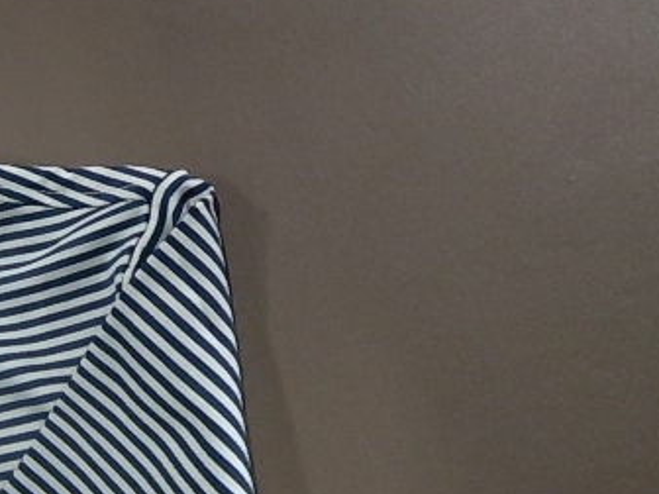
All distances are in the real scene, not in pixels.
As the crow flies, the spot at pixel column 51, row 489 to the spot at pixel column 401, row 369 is 13.3 centimetres.
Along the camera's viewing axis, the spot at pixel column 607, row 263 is 27.9 centimetres out.
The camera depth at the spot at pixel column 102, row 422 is 31.8 centimetres.
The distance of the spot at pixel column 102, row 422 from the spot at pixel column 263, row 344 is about 6.4 centimetres.
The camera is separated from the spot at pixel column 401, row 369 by 29.3 centimetres.
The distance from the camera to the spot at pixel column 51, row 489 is 32.0 centimetres.
